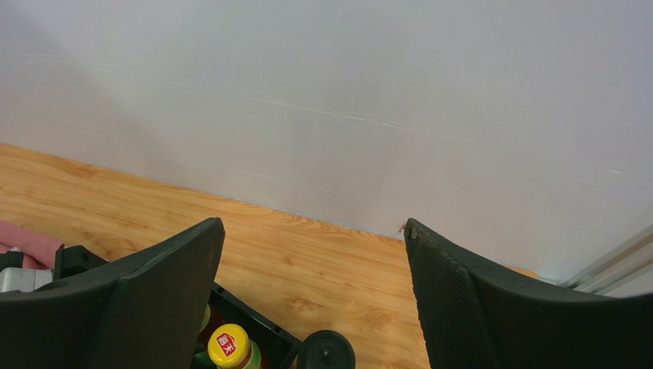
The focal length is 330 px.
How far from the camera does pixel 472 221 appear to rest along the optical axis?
0.488m

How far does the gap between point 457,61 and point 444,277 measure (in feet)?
0.930

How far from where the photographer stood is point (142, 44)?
1.312 ft

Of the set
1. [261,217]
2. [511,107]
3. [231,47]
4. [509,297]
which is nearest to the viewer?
[509,297]

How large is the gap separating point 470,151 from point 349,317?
11.21 inches

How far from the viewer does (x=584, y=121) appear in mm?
334

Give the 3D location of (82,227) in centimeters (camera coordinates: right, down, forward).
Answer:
(-40.8, 7.6, 55.5)

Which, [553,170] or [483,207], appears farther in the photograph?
[483,207]

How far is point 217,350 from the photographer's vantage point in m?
0.271

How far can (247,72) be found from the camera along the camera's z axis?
0.393 m

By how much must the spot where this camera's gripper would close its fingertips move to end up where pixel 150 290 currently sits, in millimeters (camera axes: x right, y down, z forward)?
(-42, 11, -58)

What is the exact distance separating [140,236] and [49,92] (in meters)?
0.264

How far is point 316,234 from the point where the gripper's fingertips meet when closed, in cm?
42.5

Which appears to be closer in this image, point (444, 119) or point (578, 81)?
point (578, 81)

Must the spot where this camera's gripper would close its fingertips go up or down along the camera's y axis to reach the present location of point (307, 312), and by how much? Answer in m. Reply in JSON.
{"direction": "down", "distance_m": 0.171}

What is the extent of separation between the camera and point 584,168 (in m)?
0.374

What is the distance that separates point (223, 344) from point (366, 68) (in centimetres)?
29.6

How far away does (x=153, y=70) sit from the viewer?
0.426 meters

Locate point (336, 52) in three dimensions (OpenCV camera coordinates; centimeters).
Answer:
(1.3, -13.6, 34.6)

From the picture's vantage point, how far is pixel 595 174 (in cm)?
37.6

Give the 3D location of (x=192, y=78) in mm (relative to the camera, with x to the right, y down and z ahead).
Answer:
(-167, -133, 420)

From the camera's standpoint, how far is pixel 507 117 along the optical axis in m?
0.351

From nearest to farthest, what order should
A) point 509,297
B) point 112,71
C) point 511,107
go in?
point 509,297
point 511,107
point 112,71

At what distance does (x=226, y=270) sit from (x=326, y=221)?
0.606 ft

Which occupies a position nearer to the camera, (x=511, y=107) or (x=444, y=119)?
(x=511, y=107)

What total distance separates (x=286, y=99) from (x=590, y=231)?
1.441 feet

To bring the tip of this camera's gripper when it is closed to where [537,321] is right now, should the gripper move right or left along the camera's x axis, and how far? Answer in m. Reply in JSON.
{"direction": "right", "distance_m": 0.041}
